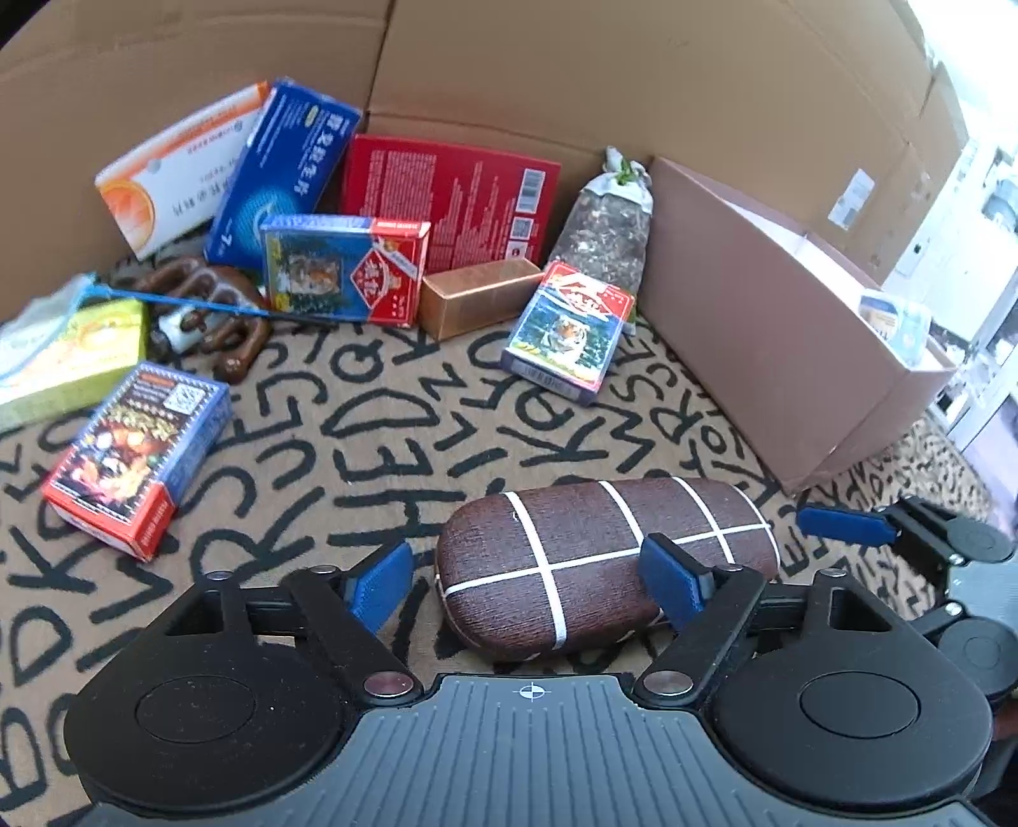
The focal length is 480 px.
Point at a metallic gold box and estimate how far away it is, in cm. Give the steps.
Position in the image: (481, 298)
Edges: (473, 265), (485, 327)
Apparent span = √((485 - 473)² + (327 - 265)²) = 63 px
True span ≈ 3.8 cm
Distance = focal length × true span / apparent span = 480 × 3.8 / 63 = 29.0 cm
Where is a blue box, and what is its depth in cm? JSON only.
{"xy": [279, 166], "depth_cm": 20.2}
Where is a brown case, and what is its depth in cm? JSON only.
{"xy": [605, 560], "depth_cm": 14.6}
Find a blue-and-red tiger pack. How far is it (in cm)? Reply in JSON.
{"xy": [565, 331], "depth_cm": 27.7}
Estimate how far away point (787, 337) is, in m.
0.262
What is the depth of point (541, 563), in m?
0.146
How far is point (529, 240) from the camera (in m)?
0.301
